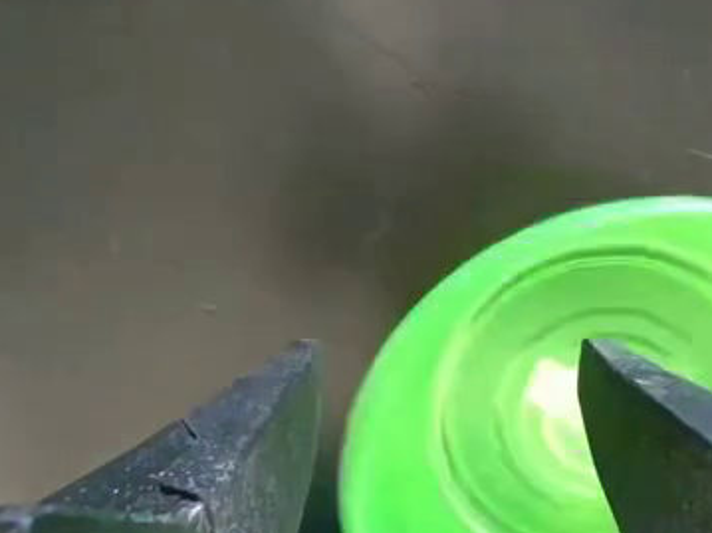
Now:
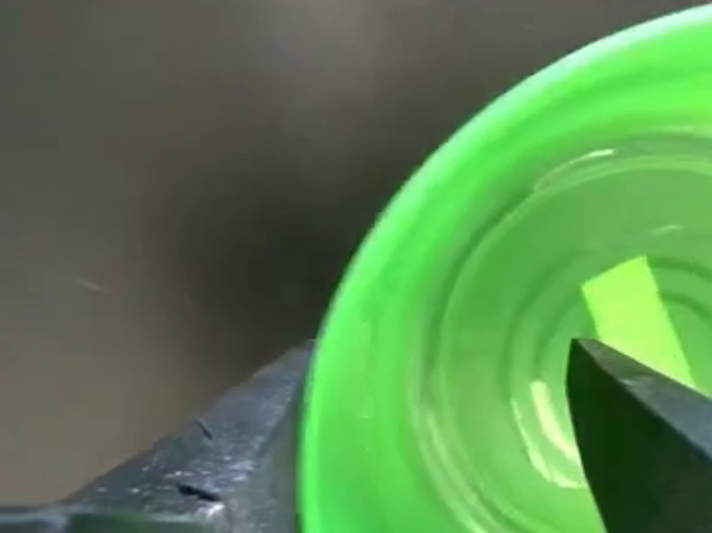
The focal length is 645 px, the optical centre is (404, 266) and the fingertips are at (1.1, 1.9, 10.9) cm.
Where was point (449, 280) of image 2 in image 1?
[488, 305]
